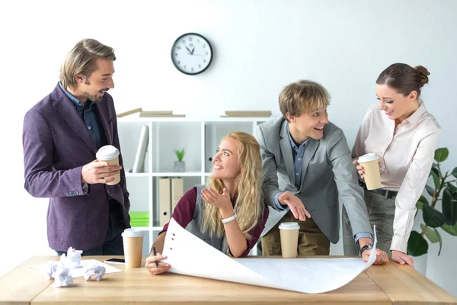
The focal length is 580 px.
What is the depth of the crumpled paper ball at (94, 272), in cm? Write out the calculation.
Opposite edges: (84, 272), (105, 272)
Actual size ≈ 7.0 cm
Apparent size = 105 - 84 = 21 px
Depth = focal length * actual size / apparent size = 580 * 7.0 / 21 = 193.3 cm
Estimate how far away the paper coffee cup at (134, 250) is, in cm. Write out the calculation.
Opposite edges: (133, 228), (130, 268)
Actual size ≈ 14.2 cm
Apparent size = sqrt((133 - 130)^2 + (268 - 228)^2) = 40 px
Depth = focal length * actual size / apparent size = 580 * 14.2 / 40 = 205.9 cm
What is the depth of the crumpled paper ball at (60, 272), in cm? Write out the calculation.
Opposite edges: (47, 273), (70, 273)
Actual size ≈ 7.5 cm
Apparent size = 70 - 47 = 23 px
Depth = focal length * actual size / apparent size = 580 * 7.5 / 23 = 189.1 cm
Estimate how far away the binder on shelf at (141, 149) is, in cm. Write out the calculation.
Opposite edges: (146, 125), (137, 173)
Actual size ≈ 35.1 cm
Apparent size = sqrt((146 - 137)^2 + (173 - 125)^2) = 49 px
Depth = focal length * actual size / apparent size = 580 * 35.1 / 49 = 415.5 cm
